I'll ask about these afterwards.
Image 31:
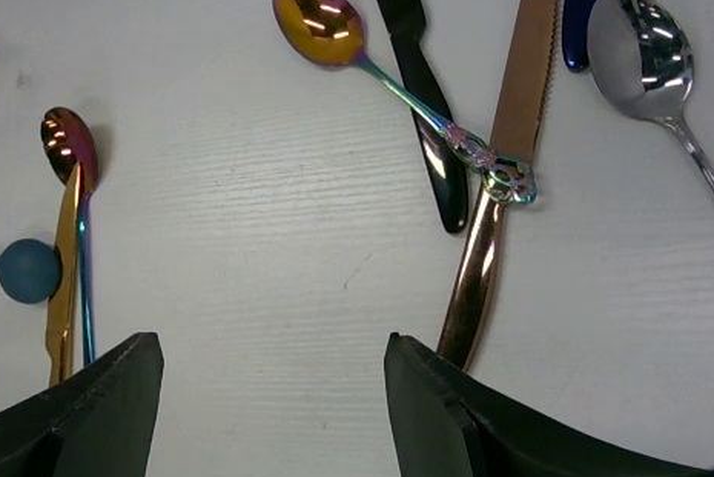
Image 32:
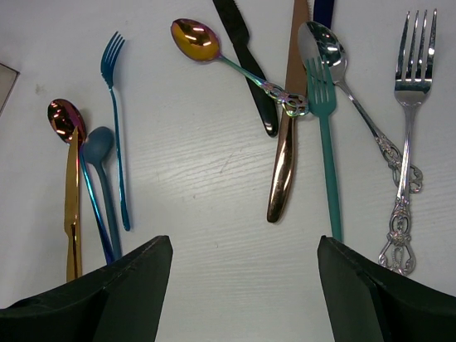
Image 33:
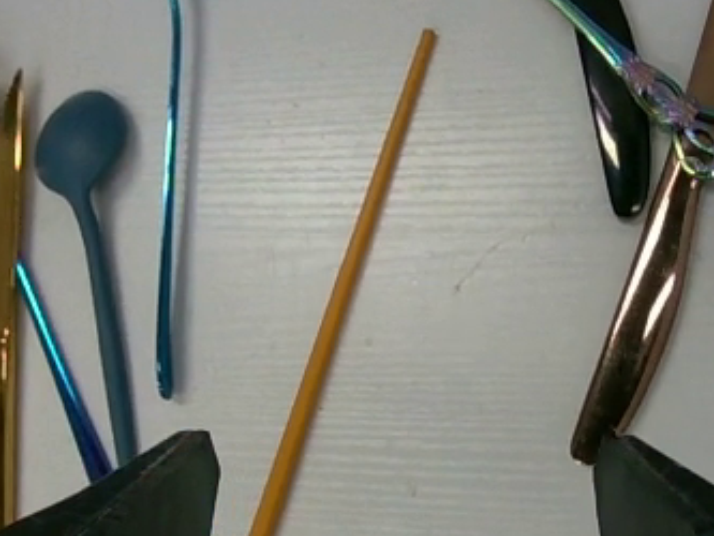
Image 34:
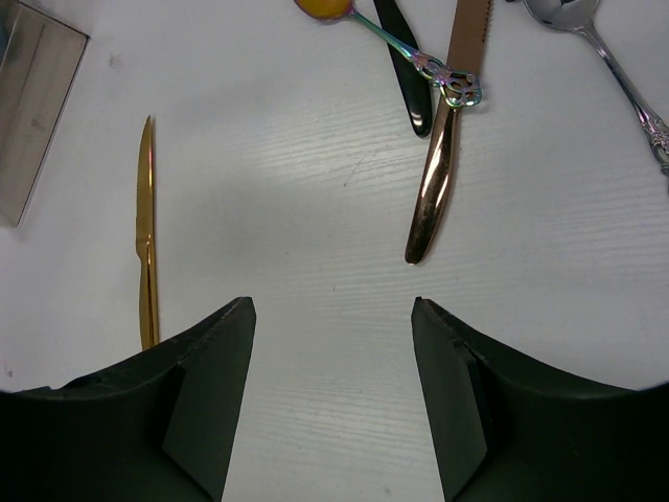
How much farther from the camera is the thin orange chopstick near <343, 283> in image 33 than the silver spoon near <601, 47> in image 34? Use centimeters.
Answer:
8.5cm.
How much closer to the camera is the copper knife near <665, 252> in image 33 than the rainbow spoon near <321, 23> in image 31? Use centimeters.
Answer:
4.3cm.
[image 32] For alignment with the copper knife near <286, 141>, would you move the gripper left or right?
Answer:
Right.
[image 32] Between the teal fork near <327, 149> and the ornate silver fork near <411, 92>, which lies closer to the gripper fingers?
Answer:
The teal fork.
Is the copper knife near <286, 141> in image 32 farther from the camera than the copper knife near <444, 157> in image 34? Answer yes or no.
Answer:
Yes.
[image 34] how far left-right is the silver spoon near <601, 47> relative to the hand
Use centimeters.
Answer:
Right by 13.4cm.
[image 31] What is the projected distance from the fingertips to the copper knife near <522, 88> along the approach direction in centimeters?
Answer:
About 14.8cm.
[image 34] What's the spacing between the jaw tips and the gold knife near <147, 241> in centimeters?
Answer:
About 25.4cm.
